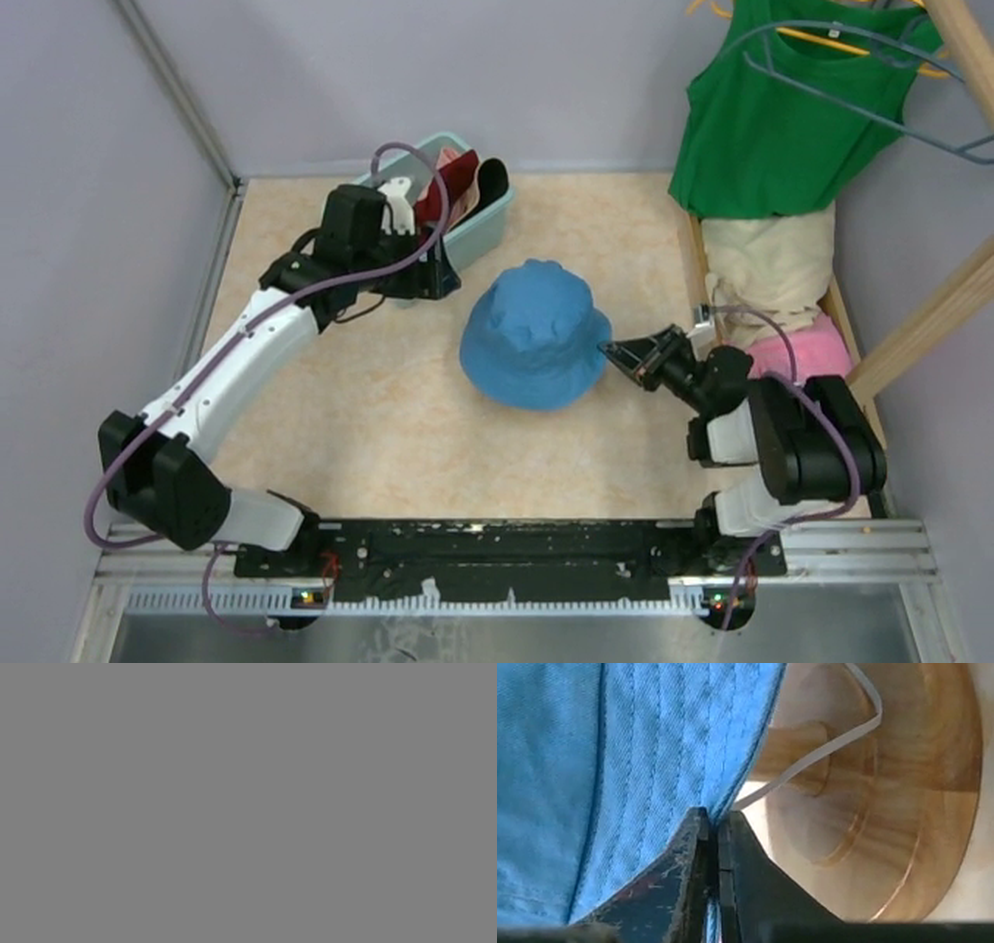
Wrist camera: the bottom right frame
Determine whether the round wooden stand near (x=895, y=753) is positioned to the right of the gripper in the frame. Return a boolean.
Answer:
true
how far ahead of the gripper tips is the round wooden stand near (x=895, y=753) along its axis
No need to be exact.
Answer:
Approximately 5 cm.
